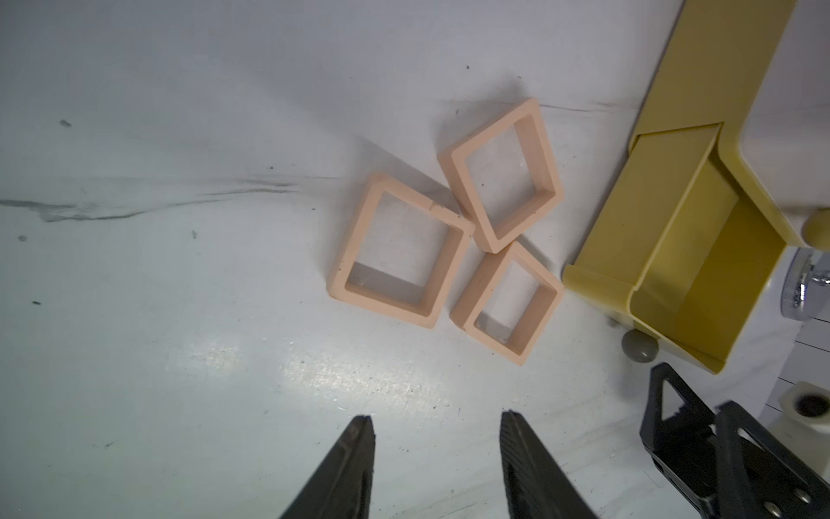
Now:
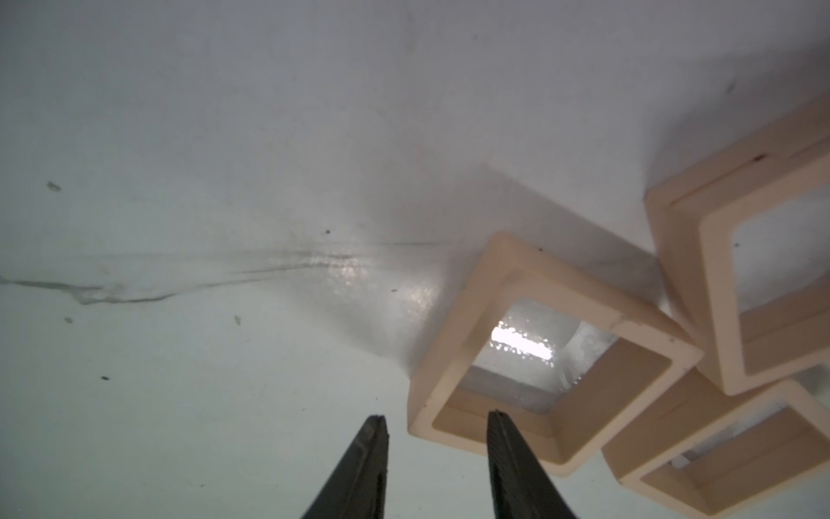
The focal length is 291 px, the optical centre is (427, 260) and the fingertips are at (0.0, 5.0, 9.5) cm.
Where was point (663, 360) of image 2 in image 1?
[459, 231]
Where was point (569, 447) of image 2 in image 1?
[429, 304]
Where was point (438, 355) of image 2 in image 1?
[344, 245]
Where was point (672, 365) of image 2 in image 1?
[463, 234]
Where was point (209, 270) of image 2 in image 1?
[178, 192]
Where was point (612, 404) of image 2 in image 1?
[444, 269]
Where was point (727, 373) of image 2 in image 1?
[487, 237]
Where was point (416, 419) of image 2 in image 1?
[333, 282]
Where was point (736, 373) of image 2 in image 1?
[491, 237]
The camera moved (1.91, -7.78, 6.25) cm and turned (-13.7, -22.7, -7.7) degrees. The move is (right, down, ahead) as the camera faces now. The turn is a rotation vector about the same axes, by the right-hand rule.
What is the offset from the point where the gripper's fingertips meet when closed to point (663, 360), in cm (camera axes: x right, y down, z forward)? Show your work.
Match in image 1: (459, 231)
Lens distortion: small
With the camera's turn undone = (459, 231) rotated by (13.7, 22.7, 7.7) degrees = (604, 162)
Shift in y = 162 - 360 = -198 px
Pixels from centre = 162 - 260 = -98 px
Depth = (focal length * move down - pixels from centre * move ahead) / shift = (291 * (-7.78) - (-98) * 6.25) / (-198) = (-2263.98 - (-612.5)) / (-198) = -1651.48 / (-198) = 8.3 cm
Right of the camera ≈ 6.8 cm
Down from the camera ≈ 2.7 cm
From the fingertips = (right, down, depth) - fingertips = (6.8, 2.7, 8.3) - (0.0, 5.0, 9.5) = (6.8, -2.3, -1.2) cm
If I closed now, would that point be between the fingertips? no
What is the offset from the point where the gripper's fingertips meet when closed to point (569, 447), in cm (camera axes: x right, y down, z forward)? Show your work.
Match in image 1: (429, 304)
Lens distortion: small
With the camera's turn undone = (429, 304) rotated by (13.7, 22.7, 7.7) degrees = (549, 242)
Shift in y = 242 - 447 = -205 px
Pixels from centre = 242 - 260 = -18 px
Depth = (focal length * move down - pixels from centre * move ahead) / shift = (291 * (-7.78) - (-18) * 6.25) / (-205) = (-2263.98 - (-112.5)) / (-205) = -2151.48 / (-205) = 10.5 cm
Right of the camera ≈ 5.1 cm
Down from the camera ≈ 6.3 cm
From the fingertips = (right, down, depth) - fingertips = (5.1, 6.3, 10.5) - (0.0, 5.0, 9.5) = (5.1, 1.3, 1.0) cm
If I closed now, would that point be between the fingertips? no
